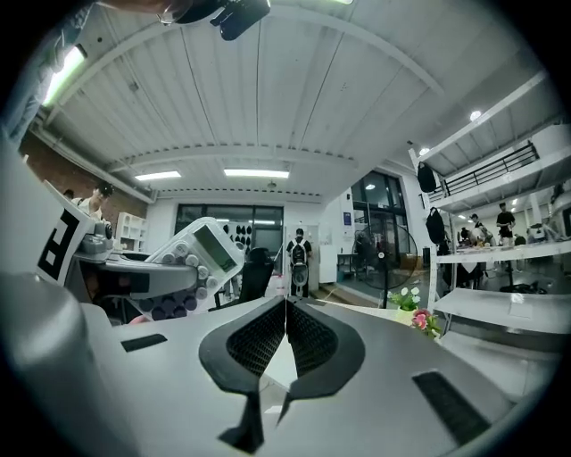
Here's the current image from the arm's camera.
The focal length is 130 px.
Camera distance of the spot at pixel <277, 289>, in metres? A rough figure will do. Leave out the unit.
3.17

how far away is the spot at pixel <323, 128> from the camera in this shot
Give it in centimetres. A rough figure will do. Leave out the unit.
167

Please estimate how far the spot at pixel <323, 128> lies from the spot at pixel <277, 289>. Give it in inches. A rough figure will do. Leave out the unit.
135

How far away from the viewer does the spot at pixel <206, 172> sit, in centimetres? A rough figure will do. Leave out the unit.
276

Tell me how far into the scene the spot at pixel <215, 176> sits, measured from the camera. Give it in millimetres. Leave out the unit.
2945

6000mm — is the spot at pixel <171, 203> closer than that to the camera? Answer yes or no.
yes

